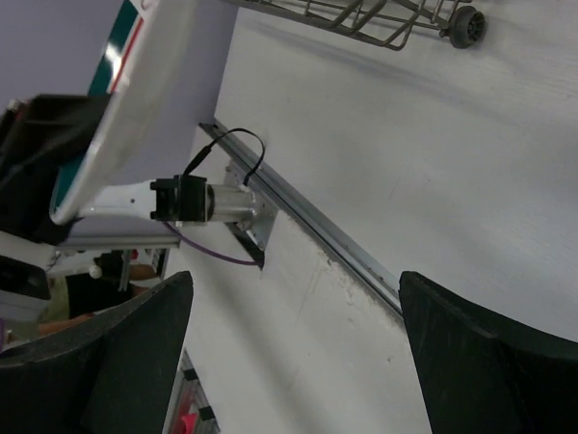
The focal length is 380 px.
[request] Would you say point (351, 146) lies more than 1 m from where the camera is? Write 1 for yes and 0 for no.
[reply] 0
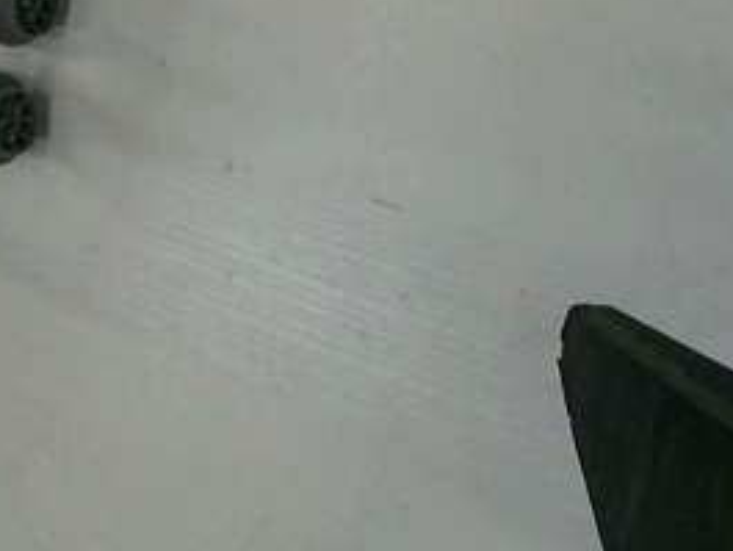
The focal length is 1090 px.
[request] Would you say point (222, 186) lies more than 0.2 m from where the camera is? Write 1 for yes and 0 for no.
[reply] 1
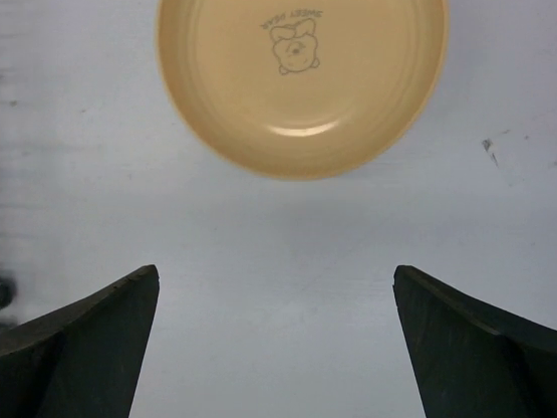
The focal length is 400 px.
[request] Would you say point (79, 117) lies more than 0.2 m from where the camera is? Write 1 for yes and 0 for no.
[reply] 1
